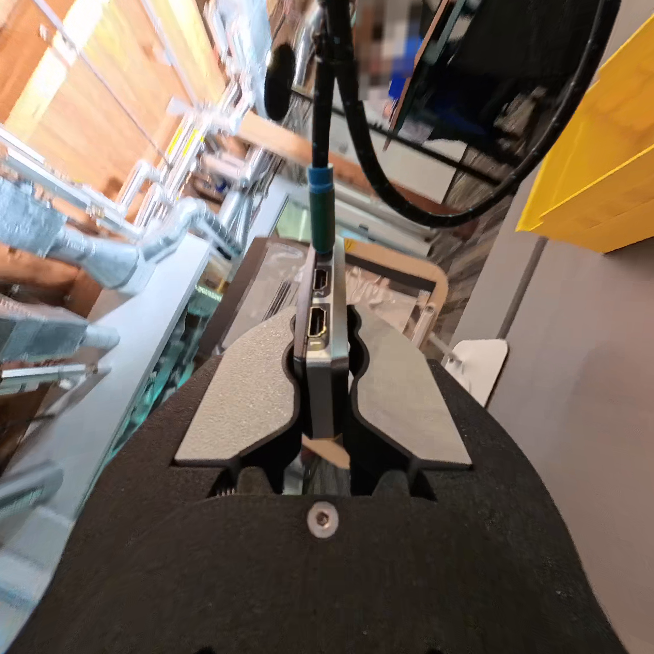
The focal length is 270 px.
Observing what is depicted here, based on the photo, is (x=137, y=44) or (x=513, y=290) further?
(x=137, y=44)

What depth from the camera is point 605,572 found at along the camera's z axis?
203 millimetres

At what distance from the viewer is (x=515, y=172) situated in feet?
0.435

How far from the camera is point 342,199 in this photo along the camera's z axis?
15.566ft

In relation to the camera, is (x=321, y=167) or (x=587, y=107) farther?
(x=587, y=107)

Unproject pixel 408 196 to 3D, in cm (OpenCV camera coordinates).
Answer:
(85.0, -137.1, 287.2)

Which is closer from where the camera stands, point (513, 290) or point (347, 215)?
point (513, 290)

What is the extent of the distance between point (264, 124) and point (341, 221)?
1.680 m

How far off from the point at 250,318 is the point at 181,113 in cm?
353.9

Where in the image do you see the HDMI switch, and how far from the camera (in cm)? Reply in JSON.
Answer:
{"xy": [321, 385], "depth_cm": 8.6}

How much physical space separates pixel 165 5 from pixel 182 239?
63.90 inches

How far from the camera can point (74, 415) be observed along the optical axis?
2.642 meters

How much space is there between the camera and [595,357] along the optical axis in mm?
284

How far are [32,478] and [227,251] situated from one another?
9.206 ft

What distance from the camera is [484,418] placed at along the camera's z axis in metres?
0.073

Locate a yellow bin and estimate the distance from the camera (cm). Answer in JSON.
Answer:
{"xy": [598, 166], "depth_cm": 34.6}

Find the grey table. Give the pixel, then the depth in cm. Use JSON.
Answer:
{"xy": [573, 354], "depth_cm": 30.9}

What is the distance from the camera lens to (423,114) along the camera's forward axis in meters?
2.134

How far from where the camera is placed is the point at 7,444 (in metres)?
2.605

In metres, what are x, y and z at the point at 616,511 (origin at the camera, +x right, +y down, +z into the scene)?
(0.224, 0.143, 0.212)
